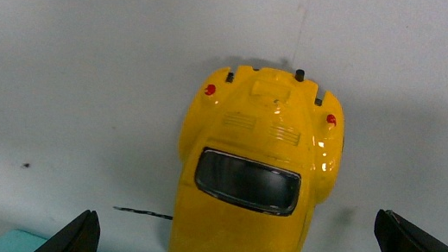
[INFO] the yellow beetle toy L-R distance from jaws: 0.004m right
